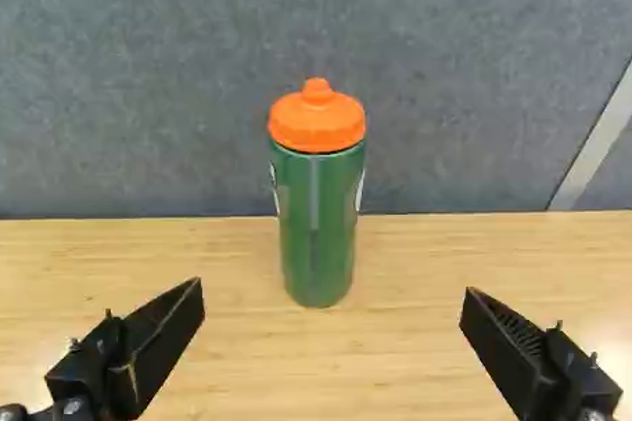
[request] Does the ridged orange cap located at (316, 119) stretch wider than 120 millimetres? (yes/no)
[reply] no
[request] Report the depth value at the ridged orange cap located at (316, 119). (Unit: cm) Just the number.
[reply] 22
